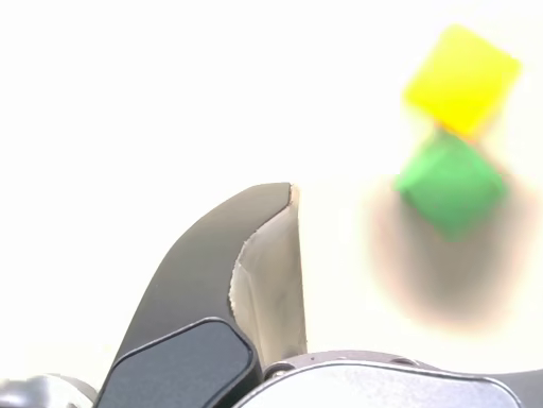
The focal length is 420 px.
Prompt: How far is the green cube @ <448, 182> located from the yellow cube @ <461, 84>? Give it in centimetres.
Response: approx 4.8 cm

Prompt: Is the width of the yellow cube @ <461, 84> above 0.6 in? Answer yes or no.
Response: yes

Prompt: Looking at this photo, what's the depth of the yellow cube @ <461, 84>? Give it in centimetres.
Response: Somewhere near 19.0 cm.

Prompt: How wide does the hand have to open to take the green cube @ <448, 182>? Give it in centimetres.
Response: 5.0 cm, roughly.

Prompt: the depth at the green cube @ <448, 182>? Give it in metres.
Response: Somewhere near 0.211 m.

